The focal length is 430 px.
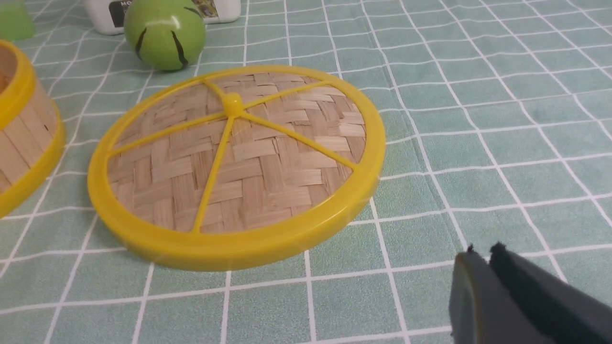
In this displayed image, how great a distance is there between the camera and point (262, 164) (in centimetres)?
28.9

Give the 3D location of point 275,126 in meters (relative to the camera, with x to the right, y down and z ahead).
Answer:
(-0.028, -0.039, 0.312)

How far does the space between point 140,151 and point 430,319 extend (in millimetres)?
226

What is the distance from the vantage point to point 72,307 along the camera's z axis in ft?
0.83

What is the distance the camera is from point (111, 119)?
0.39m

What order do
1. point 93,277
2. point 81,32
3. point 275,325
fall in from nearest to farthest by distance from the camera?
point 275,325
point 93,277
point 81,32

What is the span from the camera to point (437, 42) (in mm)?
449

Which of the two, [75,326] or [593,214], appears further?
[593,214]

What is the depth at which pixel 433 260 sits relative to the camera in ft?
0.85

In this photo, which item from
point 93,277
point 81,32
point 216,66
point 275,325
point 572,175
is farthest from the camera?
point 81,32

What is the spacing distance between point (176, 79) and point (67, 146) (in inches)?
4.70

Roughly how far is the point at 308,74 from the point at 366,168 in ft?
0.44

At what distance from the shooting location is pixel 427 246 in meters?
0.27

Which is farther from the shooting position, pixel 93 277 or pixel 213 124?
pixel 213 124

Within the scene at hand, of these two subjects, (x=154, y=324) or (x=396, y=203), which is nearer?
(x=154, y=324)

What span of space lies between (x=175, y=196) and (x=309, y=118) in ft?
0.36

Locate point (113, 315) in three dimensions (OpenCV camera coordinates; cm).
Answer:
(-11.4, 7.7, 24.7)

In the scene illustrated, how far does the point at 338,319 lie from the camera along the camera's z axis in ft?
0.78

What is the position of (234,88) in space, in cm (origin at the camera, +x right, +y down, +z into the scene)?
(-6.7, -7.5, 35.8)

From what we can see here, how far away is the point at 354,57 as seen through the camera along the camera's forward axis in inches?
17.20

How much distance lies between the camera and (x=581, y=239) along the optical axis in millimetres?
264

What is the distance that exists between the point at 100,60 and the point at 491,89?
0.40 m

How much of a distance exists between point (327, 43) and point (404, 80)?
0.11 m
